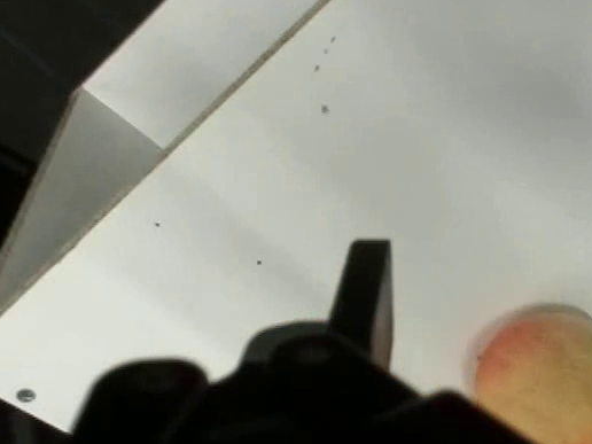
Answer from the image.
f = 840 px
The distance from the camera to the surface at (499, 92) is 34 centimetres.
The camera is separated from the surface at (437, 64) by 33 centimetres.
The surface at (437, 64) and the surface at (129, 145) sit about 36 centimetres from each other.
